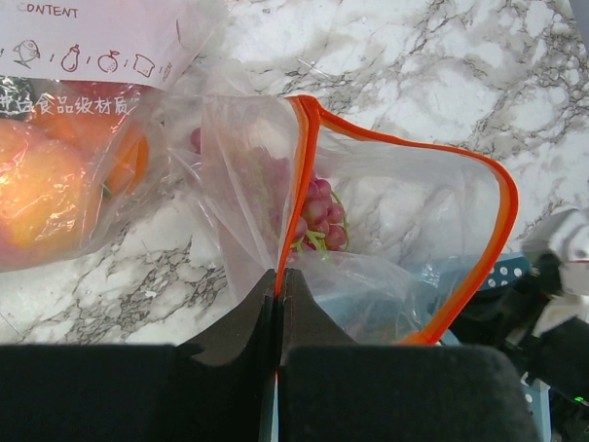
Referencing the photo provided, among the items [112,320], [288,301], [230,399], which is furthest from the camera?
[112,320]

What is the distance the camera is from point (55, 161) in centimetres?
20.4

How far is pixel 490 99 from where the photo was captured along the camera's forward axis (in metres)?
0.462

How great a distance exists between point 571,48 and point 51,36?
0.617 m

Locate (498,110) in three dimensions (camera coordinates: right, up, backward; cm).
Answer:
(25.2, 13.6, -46.6)

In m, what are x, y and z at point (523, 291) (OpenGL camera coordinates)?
(0.173, -0.053, -0.282)

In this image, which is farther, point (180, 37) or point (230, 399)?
point (180, 37)

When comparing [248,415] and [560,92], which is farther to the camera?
[560,92]

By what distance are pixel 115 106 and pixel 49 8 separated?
0.051 meters

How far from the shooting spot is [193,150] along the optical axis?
0.333 m

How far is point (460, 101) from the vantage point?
1.456 feet

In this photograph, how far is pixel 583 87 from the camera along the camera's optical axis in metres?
0.527

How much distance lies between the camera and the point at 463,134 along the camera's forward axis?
445mm

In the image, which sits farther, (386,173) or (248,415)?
(386,173)

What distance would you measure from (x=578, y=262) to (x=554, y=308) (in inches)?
2.05

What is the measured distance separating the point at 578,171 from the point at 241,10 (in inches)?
19.39

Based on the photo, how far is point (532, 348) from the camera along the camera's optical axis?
0.895 feet

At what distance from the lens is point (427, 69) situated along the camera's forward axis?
42.7 cm

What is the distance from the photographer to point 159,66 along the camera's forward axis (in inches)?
8.24

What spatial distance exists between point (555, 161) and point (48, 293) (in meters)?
0.596

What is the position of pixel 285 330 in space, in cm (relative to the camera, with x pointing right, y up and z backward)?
(-0.2, -2.5, -8.5)

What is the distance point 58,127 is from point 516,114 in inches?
19.56

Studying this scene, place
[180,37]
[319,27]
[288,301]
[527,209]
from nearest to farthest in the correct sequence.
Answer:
1. [288,301]
2. [180,37]
3. [319,27]
4. [527,209]
